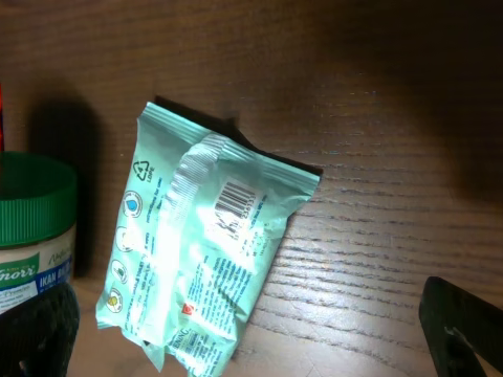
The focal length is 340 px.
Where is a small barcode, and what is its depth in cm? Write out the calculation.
Location: (236, 200)
Endpoints: (223, 229), (243, 185)
Span in pixels = √((243 - 223)² + (229 - 185)²) = 48 px
Physical span ≈ 2.0 cm
Depth = focal length × physical span / span in pixels = 340 × 2.0 / 48 = 14.2 cm
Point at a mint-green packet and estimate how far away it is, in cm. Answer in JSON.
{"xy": [212, 198], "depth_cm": 14.2}
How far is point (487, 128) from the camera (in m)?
0.116
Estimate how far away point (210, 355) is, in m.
0.164
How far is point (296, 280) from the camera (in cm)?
15.8
